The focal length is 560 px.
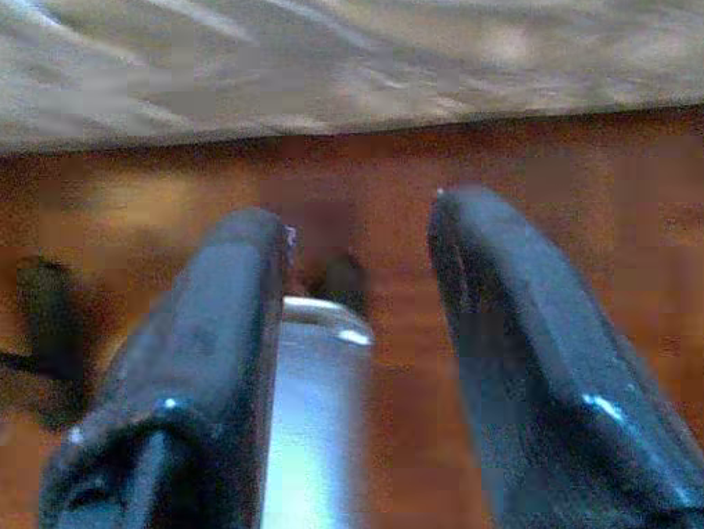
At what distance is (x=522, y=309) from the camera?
64mm

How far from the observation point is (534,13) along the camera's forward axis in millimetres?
339

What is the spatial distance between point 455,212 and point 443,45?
1.017 feet

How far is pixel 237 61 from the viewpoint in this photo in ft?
1.133

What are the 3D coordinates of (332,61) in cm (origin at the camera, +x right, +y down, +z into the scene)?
(-1.3, -13.4, 36.3)

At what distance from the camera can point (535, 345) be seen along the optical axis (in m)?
0.061

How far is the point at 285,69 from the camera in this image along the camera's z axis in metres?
0.364

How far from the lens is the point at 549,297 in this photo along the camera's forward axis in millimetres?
64

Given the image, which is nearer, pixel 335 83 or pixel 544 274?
pixel 544 274

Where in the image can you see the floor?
[681,213]

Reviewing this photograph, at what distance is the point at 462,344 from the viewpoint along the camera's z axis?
0.082 meters

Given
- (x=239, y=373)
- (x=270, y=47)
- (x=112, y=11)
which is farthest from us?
(x=270, y=47)

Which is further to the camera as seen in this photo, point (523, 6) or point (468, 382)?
point (523, 6)

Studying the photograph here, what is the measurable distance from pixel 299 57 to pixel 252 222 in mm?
296

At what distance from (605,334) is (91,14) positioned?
30.4 cm

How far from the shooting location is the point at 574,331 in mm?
61

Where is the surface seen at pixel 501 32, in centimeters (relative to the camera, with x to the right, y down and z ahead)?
(9.7, -15.0, 35.6)
